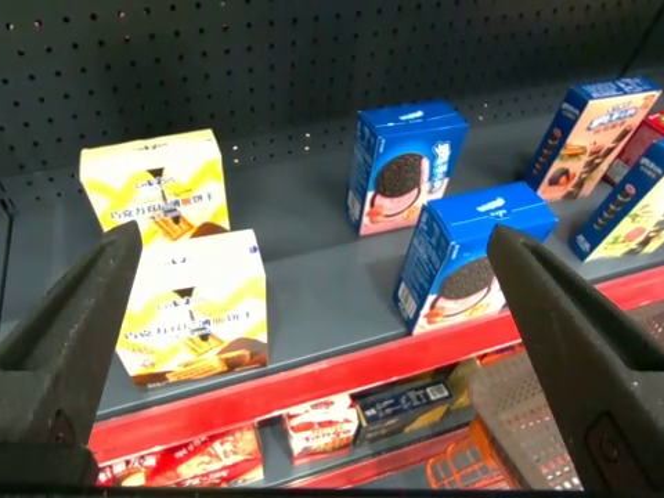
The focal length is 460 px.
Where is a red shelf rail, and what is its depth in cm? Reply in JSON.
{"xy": [169, 423], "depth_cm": 40.7}
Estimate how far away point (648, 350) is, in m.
0.081
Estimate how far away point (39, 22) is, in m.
0.453
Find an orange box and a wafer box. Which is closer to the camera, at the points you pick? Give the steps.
Orange box: pixel (606, 105), depth ≈ 48.8 cm
Wafer box: pixel (448, 292), depth ≈ 41.0 cm
Comparison: 41.0 < 48.8
Answer: wafer box
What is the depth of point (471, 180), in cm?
63.3
